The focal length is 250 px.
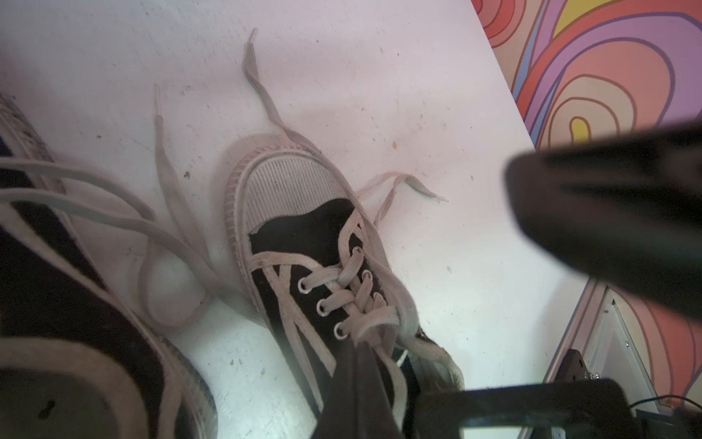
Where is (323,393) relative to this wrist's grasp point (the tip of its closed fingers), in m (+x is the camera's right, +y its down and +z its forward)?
(-0.015, 0.036, 0.033)

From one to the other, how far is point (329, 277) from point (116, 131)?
0.150 m

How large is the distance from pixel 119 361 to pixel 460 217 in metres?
0.293

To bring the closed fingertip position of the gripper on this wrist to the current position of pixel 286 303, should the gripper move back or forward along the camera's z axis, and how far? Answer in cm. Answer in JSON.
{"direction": "forward", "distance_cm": 4.2}

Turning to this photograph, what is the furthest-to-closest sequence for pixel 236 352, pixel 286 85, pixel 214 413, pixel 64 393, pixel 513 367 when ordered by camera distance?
pixel 513 367 → pixel 286 85 → pixel 236 352 → pixel 214 413 → pixel 64 393

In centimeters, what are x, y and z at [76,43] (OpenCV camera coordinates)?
(-16.1, -9.5, 14.3)

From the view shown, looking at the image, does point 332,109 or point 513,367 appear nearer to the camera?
point 332,109

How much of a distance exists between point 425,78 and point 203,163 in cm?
27.3

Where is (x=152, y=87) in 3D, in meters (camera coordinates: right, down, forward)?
(-0.129, -0.078, 0.158)

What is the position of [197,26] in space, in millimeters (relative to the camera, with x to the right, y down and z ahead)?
(-113, -131, 181)

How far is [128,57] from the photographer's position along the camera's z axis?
0.155 meters

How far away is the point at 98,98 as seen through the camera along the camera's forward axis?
14.3 cm

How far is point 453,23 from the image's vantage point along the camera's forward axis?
14.74 inches

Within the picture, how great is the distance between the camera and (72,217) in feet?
0.422

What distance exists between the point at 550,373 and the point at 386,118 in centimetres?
36.4

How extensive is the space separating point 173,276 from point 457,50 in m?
0.432

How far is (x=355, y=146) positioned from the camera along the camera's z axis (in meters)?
0.232

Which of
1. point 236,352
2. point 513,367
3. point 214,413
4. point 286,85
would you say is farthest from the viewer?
point 513,367

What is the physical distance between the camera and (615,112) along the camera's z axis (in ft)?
1.235

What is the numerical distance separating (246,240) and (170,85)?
0.372 ft

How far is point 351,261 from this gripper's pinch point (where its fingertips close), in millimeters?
63

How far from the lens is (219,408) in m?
0.143

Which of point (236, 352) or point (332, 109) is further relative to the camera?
point (332, 109)

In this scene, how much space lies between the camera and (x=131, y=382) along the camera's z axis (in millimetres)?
77

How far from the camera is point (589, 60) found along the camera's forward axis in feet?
1.244

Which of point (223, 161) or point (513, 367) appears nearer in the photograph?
point (223, 161)

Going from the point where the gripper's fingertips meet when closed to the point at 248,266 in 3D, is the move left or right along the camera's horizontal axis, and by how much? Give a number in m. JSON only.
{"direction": "left", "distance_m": 0.060}
